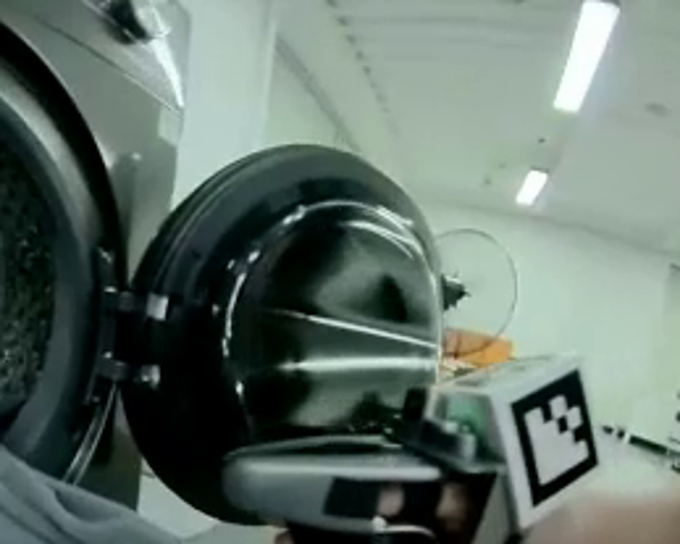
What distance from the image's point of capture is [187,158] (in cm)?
174.5

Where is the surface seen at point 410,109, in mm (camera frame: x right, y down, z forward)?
(749, -1633, 4272)

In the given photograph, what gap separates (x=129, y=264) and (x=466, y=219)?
563.5 centimetres

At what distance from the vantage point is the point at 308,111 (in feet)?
11.037

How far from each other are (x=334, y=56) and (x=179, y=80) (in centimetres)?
329.2

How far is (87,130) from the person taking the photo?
28.8 centimetres

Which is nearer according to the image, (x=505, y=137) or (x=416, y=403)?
(x=416, y=403)

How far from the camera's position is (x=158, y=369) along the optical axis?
1.124ft

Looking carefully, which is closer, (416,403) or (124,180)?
(416,403)

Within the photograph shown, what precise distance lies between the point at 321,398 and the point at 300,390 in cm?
3.0

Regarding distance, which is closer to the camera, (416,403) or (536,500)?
(536,500)

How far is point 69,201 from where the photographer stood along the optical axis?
0.947ft

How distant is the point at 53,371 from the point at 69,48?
28.5 centimetres

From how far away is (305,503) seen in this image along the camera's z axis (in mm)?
157

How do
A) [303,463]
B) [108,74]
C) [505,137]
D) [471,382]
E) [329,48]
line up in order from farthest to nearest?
[505,137] → [329,48] → [108,74] → [471,382] → [303,463]

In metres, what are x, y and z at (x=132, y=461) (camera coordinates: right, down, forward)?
(-0.234, 0.214, 0.377)

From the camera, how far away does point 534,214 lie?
5336mm

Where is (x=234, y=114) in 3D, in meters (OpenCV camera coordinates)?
(-0.500, -0.846, 2.092)

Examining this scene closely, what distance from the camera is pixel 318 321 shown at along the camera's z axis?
0.414 metres

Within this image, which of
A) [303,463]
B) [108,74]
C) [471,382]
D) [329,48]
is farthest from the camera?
[329,48]

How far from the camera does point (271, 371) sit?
0.367 m

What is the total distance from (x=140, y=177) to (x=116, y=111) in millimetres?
66

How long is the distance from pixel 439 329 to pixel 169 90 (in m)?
0.438
